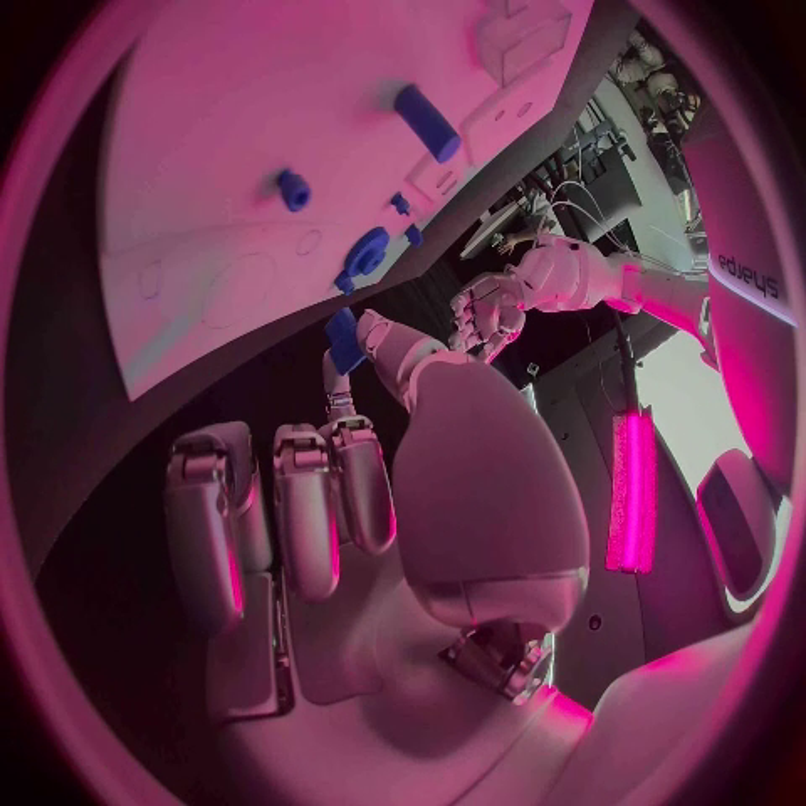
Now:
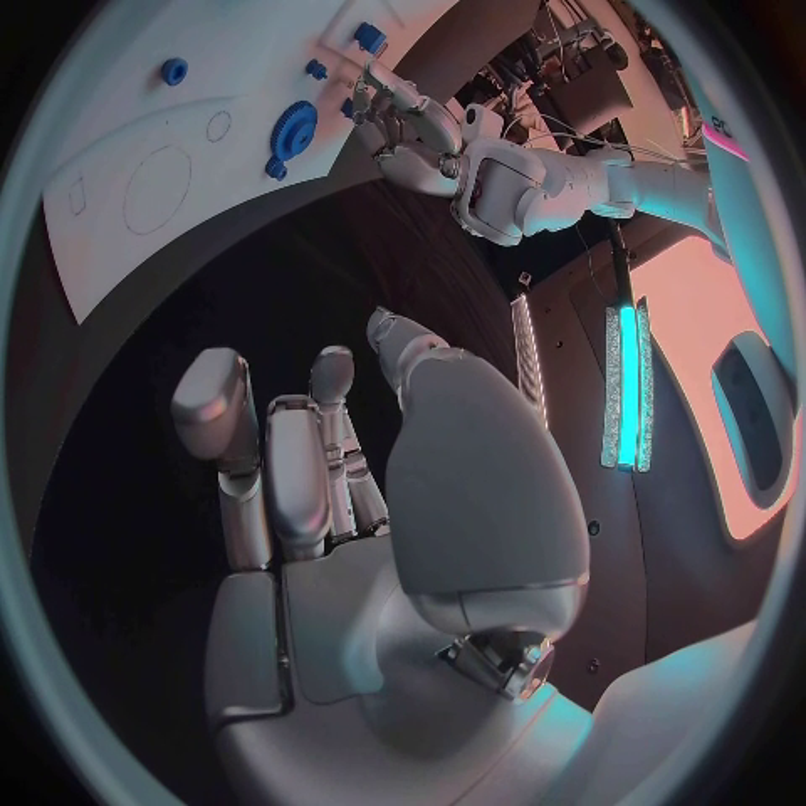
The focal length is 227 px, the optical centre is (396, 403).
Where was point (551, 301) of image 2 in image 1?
[558, 393]
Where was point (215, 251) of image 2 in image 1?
[271, 345]
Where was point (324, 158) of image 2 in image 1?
[379, 271]
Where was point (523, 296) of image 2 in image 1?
[530, 385]
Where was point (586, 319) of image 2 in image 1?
[592, 412]
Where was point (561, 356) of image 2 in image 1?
[566, 449]
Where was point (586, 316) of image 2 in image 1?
[592, 409]
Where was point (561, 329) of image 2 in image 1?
[567, 422]
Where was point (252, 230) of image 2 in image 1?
[305, 328]
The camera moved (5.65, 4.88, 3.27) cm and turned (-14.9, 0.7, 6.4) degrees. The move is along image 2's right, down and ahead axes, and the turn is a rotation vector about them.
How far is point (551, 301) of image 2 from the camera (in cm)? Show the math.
Same point in image 1: (558, 393)
Lens distortion: too large to triangulate
Depth by eye ≈ 212.6 cm
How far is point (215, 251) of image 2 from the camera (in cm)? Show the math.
Same point in image 1: (271, 345)
Lens distortion: too large to triangulate
Depth by eye ≈ 21.5 cm
